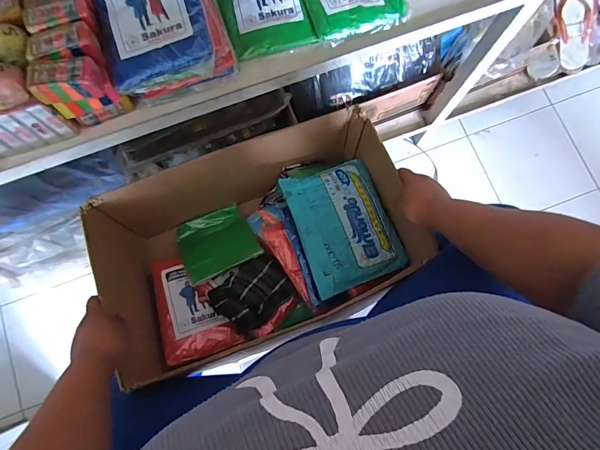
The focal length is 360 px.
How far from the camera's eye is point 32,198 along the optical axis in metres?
0.859

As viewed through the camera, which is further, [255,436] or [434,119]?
[434,119]

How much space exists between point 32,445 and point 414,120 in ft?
3.517

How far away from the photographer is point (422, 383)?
0.180 meters

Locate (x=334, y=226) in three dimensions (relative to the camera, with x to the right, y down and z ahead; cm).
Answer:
(6.1, 0.2, 65.0)

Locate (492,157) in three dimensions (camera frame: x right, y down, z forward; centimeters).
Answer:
(62.2, -21.8, 118.0)

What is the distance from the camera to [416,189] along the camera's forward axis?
54.8 cm

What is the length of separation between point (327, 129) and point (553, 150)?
92.6cm

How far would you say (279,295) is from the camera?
2.223ft

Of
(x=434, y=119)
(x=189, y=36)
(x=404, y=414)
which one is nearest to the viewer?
(x=404, y=414)

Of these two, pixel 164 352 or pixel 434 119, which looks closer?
pixel 164 352

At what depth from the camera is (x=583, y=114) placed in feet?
3.968

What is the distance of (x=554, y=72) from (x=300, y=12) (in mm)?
899

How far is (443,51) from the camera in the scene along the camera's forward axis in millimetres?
929

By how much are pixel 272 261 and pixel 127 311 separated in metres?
0.266

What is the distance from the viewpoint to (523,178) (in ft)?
3.885

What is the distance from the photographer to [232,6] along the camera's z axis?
0.574 m

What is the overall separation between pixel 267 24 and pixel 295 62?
0.073m

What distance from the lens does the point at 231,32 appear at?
566 millimetres

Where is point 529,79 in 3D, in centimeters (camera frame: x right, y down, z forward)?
(68.6, -43.3, 109.1)

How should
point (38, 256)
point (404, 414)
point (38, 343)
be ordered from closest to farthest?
point (404, 414) → point (38, 256) → point (38, 343)

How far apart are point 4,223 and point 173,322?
0.510m

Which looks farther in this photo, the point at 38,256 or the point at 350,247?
the point at 38,256
